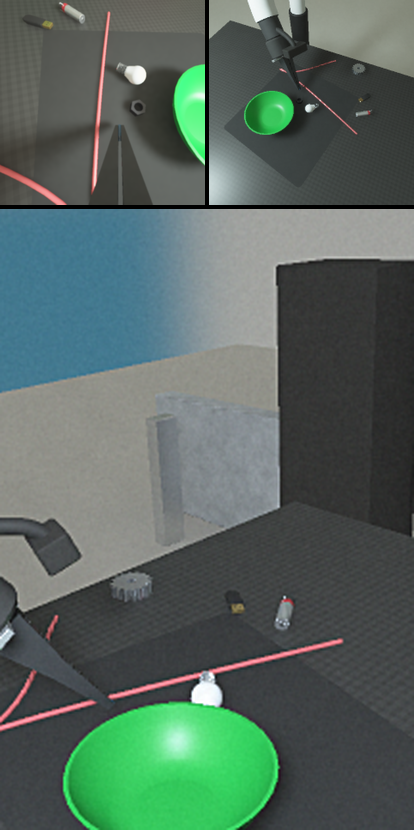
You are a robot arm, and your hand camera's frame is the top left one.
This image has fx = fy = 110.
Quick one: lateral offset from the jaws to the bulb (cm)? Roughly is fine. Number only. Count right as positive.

+2

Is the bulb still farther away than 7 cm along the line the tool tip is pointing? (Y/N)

N

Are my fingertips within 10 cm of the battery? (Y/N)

N

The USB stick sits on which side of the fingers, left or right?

left

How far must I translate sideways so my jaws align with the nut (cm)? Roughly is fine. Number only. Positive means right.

+3

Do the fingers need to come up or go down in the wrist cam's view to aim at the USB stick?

up

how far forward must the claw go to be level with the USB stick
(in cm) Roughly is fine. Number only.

9

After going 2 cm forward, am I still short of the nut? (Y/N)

Y

